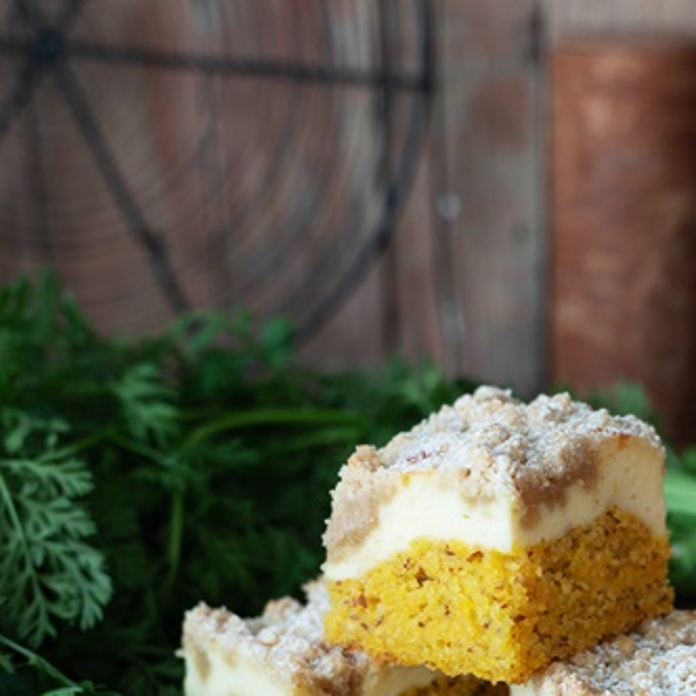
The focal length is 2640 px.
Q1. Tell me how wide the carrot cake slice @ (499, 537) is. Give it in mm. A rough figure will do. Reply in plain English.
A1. I'd say 59 mm.

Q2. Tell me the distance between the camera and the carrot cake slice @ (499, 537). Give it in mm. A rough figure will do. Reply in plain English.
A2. The camera is 540 mm from the carrot cake slice @ (499, 537).

